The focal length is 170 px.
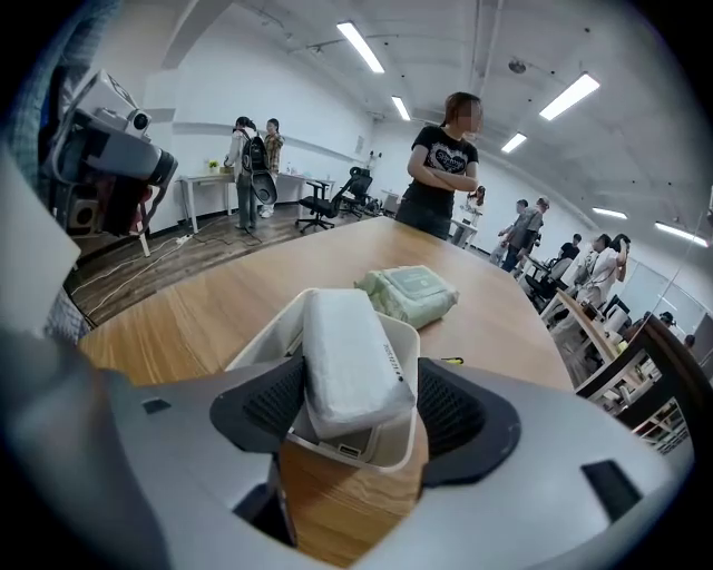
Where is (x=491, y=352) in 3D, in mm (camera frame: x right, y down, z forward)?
(255, 134, 257)

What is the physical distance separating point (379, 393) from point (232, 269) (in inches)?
12.38

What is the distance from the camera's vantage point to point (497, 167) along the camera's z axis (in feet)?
11.207

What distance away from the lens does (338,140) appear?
383.4cm

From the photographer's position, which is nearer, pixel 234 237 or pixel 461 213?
pixel 234 237

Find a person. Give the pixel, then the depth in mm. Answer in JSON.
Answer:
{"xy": [440, 160], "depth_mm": 752}

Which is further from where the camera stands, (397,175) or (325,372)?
(397,175)

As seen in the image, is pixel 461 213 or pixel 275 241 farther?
pixel 461 213

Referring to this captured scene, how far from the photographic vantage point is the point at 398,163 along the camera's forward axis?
15.246 feet

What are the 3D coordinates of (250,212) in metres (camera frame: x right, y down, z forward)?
(-1.704, -1.109, 2.315)

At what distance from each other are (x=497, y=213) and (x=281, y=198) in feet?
19.464

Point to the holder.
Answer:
[384, 446]

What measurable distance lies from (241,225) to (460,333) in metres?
2.931

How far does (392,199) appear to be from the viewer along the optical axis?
5.116 m

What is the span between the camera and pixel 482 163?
11.704ft

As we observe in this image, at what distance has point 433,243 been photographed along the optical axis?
766 mm

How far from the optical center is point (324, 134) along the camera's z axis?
3360 mm

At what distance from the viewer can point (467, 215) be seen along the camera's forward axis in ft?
9.500

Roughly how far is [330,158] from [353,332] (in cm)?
527.6
